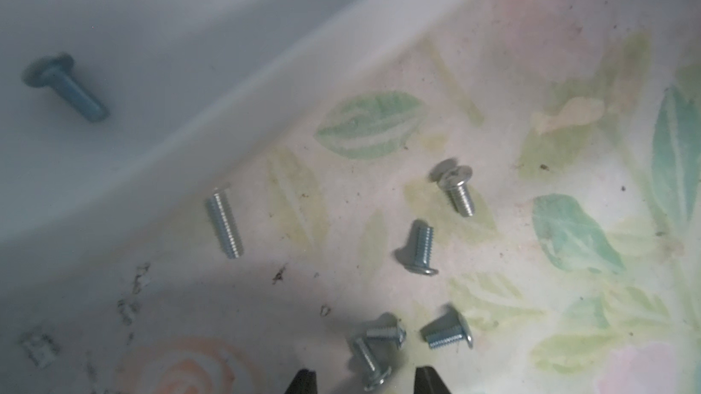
What left/right and up/down correction puts the screw seen at column 456, row 176 dead ahead of the jaws in m? 0.031 to the right / 0.051 up
How far forward, along the gripper's axis, is the screw seen at column 456, row 176 from the tips of the jaws in m? Just the number. 0.032
